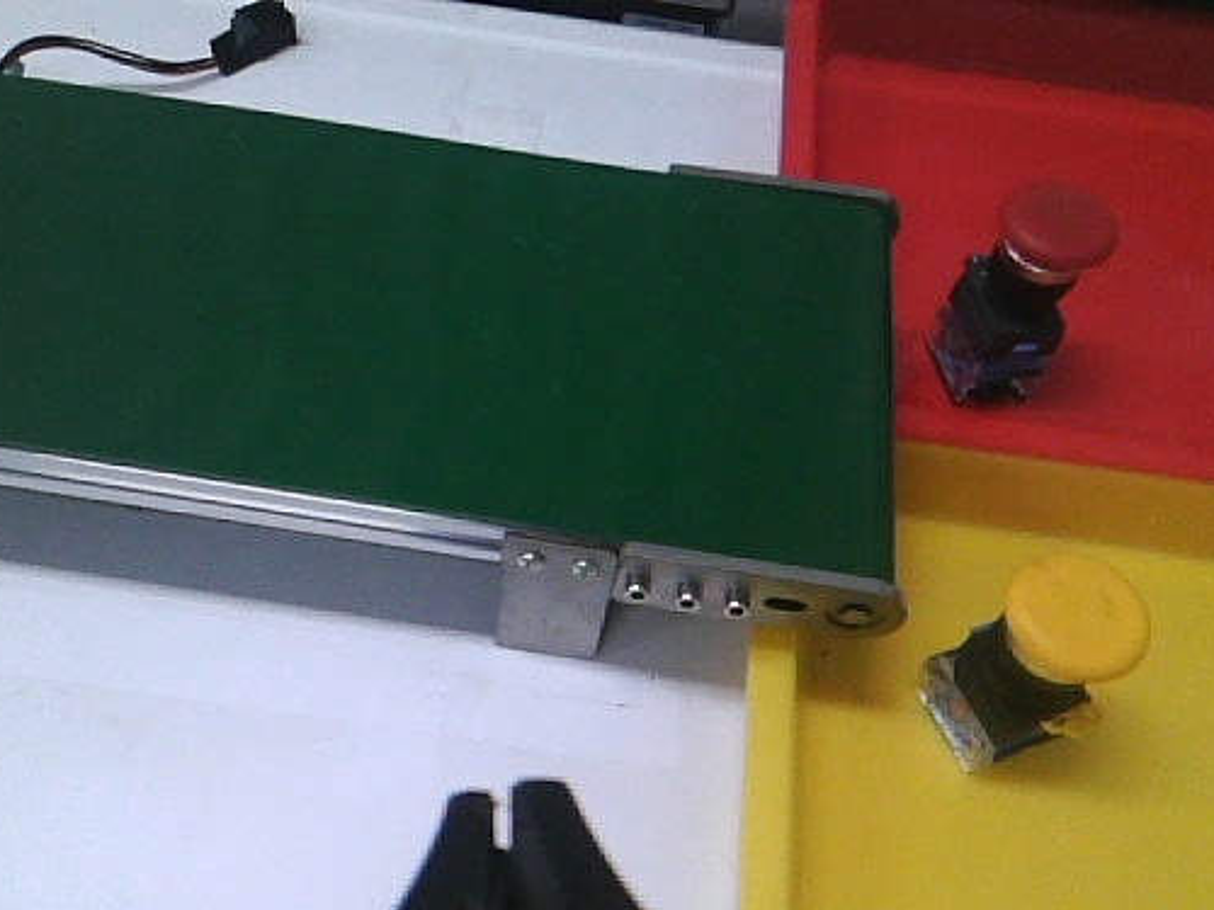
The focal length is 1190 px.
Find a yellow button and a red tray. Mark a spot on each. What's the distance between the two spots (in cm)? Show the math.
Yellow button: at (1076, 617), depth ~ 32.5 cm
Red tray: at (940, 103), depth ~ 53.9 cm
Gap in the image plane ~ 22.3 cm
Depth gap = 53.9 - 32.5 = 21.4 cm
Total distance = sqrt(gap in the image plane**2 + depth gap**2) = sqrt(22.3**2 + 21.4**2) = 30.9 cm
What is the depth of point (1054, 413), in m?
0.451
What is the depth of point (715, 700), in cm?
39.0
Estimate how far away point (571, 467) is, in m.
0.349
